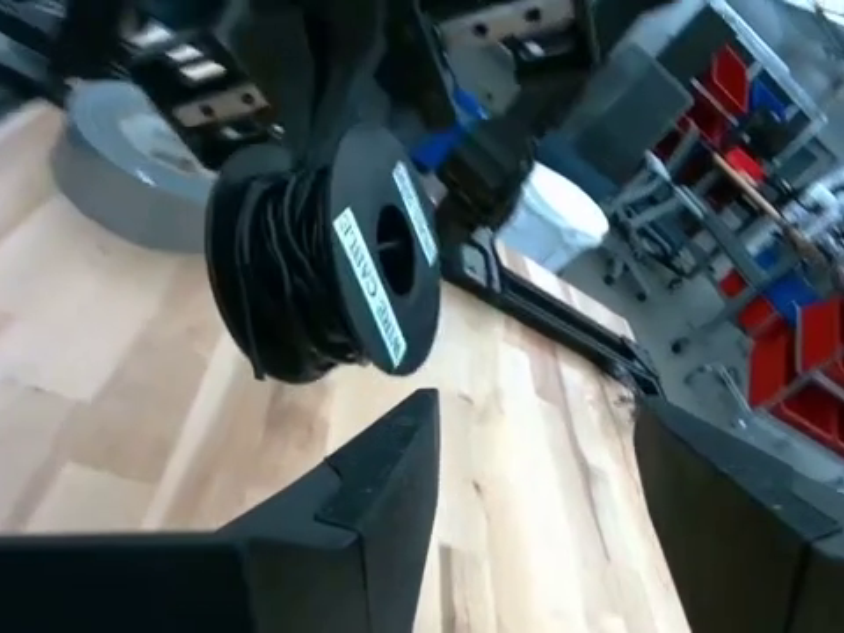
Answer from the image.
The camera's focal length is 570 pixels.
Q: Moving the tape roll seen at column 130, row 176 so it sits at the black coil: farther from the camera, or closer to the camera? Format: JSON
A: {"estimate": "closer"}
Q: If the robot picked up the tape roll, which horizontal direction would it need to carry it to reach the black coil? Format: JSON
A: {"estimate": "right"}
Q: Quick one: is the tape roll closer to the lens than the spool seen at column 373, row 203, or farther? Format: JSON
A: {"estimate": "farther"}
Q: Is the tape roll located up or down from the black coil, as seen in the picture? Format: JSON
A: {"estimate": "up"}
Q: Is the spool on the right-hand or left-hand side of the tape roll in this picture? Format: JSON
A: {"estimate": "right"}
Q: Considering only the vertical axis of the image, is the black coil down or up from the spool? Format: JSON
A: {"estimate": "down"}
